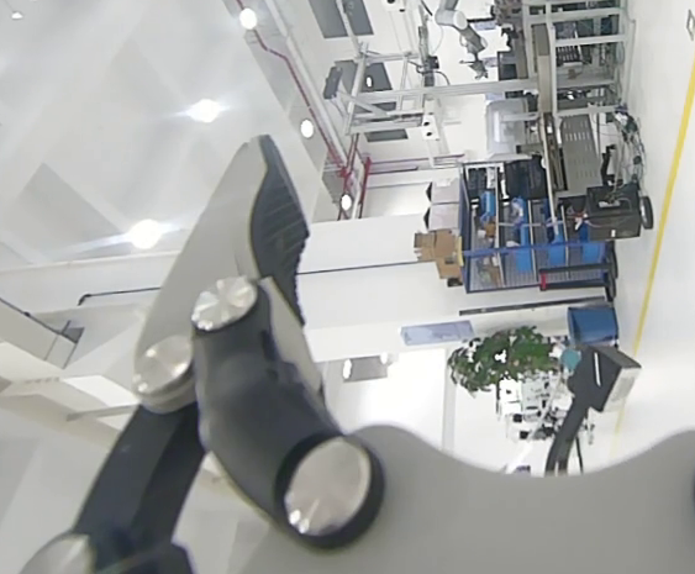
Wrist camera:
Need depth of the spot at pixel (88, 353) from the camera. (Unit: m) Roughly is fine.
5.5 m
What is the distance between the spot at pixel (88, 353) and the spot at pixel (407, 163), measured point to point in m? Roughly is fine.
3.1 m
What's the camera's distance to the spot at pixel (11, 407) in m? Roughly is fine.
5.5 m
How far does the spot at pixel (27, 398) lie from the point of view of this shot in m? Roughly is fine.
5.6 m
